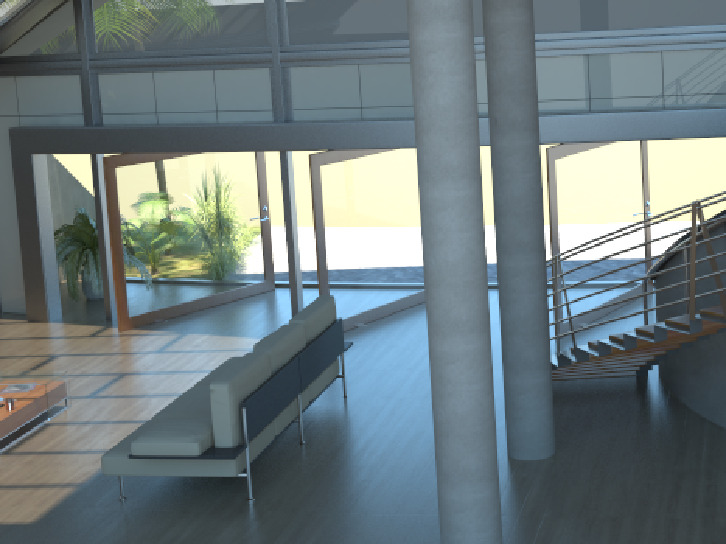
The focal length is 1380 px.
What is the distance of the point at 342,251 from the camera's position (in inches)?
587

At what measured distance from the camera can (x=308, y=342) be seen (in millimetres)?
11875

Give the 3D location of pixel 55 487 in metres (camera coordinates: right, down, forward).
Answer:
(-2.35, 1.64, 11.04)

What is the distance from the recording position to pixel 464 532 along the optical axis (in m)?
8.44

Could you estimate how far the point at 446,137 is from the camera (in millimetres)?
7935

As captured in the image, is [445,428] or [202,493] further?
[202,493]

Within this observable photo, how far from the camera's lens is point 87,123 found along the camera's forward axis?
16.0 metres

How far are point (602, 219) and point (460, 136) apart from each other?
7019mm

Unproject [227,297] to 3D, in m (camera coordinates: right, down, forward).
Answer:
(-1.61, 0.30, 16.84)

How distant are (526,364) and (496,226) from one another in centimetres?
108

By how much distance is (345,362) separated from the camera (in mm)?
13829

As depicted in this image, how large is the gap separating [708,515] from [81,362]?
746 cm

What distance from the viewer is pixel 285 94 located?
1493cm

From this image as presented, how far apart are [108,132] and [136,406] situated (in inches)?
153

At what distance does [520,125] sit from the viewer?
33.3ft

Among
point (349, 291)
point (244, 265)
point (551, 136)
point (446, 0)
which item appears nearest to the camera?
point (446, 0)

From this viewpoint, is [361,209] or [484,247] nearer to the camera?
[484,247]

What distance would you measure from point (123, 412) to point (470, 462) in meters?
5.26

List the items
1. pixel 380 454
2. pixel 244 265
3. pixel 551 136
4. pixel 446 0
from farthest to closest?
pixel 244 265 → pixel 551 136 → pixel 380 454 → pixel 446 0

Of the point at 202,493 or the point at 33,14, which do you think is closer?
the point at 202,493

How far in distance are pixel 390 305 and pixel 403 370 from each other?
7.55 ft

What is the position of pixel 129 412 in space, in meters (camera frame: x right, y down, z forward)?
(-2.08, 1.25, 12.79)

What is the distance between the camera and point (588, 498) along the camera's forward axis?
9844 millimetres
